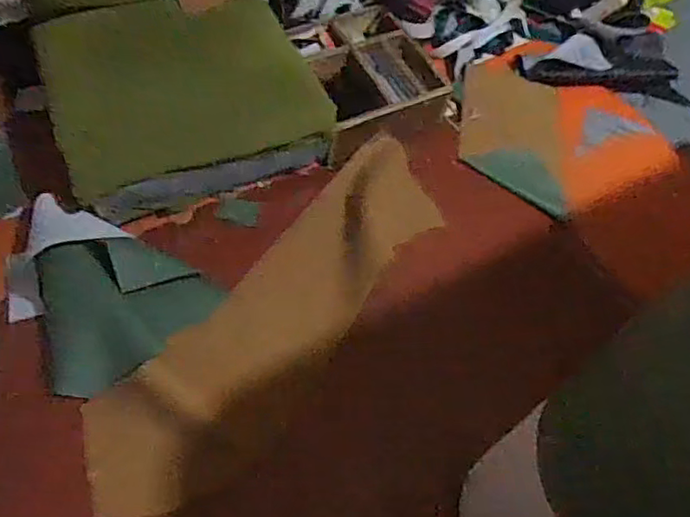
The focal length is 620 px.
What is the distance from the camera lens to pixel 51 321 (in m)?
0.722

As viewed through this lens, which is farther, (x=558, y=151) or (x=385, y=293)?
(x=558, y=151)

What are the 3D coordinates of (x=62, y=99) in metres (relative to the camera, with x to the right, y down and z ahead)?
(-0.349, -0.196, 0.752)

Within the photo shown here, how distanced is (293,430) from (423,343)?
19.9 centimetres

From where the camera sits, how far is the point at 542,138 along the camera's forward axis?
3.304 ft

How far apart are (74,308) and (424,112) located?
56.5 centimetres

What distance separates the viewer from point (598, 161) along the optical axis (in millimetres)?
1013

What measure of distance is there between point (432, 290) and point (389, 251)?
0.078 m

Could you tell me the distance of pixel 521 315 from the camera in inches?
33.43

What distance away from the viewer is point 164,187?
2.722ft

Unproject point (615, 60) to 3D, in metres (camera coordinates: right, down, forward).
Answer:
(0.460, -0.337, 1.072)

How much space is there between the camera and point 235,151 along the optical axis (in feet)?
2.864

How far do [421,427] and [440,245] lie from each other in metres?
0.256

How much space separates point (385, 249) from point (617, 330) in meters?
0.323

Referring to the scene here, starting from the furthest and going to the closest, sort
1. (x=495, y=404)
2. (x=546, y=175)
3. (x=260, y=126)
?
1. (x=546, y=175)
2. (x=260, y=126)
3. (x=495, y=404)

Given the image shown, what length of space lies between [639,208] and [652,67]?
0.297 metres

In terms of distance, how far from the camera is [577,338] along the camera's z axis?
840mm

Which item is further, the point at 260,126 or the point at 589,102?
the point at 589,102

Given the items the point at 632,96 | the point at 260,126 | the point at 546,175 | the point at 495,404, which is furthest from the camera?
the point at 632,96

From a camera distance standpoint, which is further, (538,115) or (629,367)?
(538,115)

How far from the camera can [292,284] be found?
2.698 ft

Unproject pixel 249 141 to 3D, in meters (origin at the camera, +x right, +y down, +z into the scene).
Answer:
(-0.136, -0.168, 0.881)

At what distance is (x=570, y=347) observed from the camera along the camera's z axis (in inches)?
32.87
